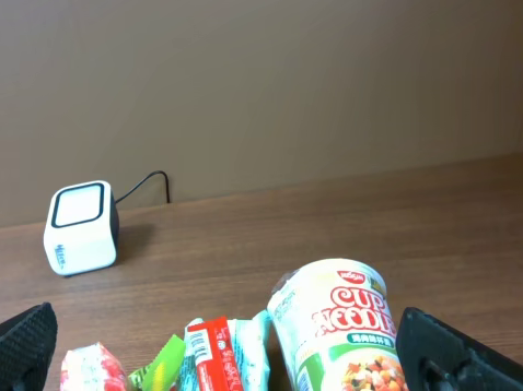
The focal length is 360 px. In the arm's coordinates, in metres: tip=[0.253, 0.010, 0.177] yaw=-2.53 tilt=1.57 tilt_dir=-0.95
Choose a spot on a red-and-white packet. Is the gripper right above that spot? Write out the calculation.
Red-and-white packet: at (221, 353)
Where the gripper would land: below the image
Offset right in the image ≈ -0.028 m
Offset up in the image ≈ 0.125 m
Image right, in the arm's axes = (cos(yaw), sin(yaw)) = (cos(-2.53), sin(-2.53)) = (-0.819, -0.574)
Image up, in the arm's axes = (-sin(yaw), cos(yaw)) = (0.574, -0.819)
Move = offset right × image right + offset up × image up = -0.028 × (-0.819, -0.574) + 0.125 × (0.574, -0.819) = (0.095, -0.086) m
Goal = tip + move = (0.253, 0.010) + (0.095, -0.086) = (0.348, -0.076) m
Distance to move = √(0.095² + (-0.086)²) = 0.128 m
Lined up (within 0.02 m)? 0.128 ≥ 0.02, so no
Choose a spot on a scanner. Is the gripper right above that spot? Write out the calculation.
Scanner: at (82, 229)
Where the gripper would land: below the image
Offset right in the image ≈ -0.218 m
Offset up in the image ≈ 0.334 m
Image right, in the arm's axes = (cos(yaw), sin(yaw)) = (cos(-2.53), sin(-2.53)) = (-0.819, -0.574)
Image up, in the arm's axes = (-sin(yaw), cos(yaw)) = (0.574, -0.819)
Move = offset right × image right + offset up × image up = -0.218 × (-0.819, -0.574) + 0.334 × (0.574, -0.819) = (0.370, -0.148) m
Goal = tip + move = (0.253, 0.010) + (0.370, -0.148) = (0.623, -0.138) m
Distance to move = √(0.370² + (-0.148)²) = 0.399 m
Lined up (within 0.02 m)? 0.399 ≥ 0.02, so no
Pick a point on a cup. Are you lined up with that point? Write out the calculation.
Cup: at (339, 327)
Where the gripper would land: below the image
Offset right in the image ≈ 0.056 m
Offset up in the image ≈ 0.102 m
Image right, in the arm's axes = (cos(yaw), sin(yaw)) = (cos(-2.53), sin(-2.53)) = (-0.819, -0.574)
Image up, in the arm's axes = (-sin(yaw), cos(yaw)) = (0.574, -0.819)
Move = offset right × image right + offset up × image up = 0.056 × (-0.819, -0.574) + 0.102 × (0.574, -0.819) = (0.013, -0.116) m
Goal = tip + move = (0.253, 0.010) + (0.013, -0.116) = (0.266, -0.106) m
Distance to move = √(0.013² + (-0.116)²) = 0.117 m
Lined up (within 0.02 m)? 0.117 ≥ 0.02, so no
